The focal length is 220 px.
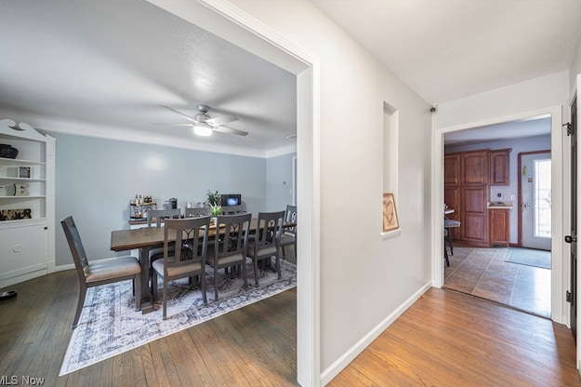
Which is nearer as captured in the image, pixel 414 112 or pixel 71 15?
pixel 71 15

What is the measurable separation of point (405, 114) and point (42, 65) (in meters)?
3.73

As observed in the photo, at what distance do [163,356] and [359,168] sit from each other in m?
2.20

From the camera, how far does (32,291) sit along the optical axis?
114 inches

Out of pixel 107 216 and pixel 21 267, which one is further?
pixel 107 216

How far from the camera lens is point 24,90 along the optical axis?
267 centimetres

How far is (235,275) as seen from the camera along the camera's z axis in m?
3.47

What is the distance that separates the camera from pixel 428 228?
9.85ft

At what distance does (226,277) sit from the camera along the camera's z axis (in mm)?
3423

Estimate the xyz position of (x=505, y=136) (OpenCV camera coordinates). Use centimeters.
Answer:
(478, -127, 496)

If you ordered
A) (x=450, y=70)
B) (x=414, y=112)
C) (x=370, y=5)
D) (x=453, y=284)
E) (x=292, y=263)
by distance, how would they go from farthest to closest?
(x=292, y=263) → (x=453, y=284) → (x=414, y=112) → (x=450, y=70) → (x=370, y=5)

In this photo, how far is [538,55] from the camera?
1999 millimetres

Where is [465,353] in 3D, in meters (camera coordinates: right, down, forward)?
(1.43, 1.31, 1.82)

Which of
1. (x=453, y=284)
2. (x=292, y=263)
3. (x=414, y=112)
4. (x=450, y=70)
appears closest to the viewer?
(x=450, y=70)

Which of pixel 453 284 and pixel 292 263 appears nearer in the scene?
pixel 453 284

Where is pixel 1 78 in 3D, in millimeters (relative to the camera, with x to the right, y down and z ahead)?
(-3111, -1235, 2382)

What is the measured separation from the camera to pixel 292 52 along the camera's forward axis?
1316 millimetres

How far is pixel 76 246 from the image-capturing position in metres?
2.17

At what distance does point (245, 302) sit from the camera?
2647mm

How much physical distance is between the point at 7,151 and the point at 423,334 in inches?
223

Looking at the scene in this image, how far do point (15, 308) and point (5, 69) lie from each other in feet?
8.32

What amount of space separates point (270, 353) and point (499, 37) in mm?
3149

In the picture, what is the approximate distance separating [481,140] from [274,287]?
5813 millimetres
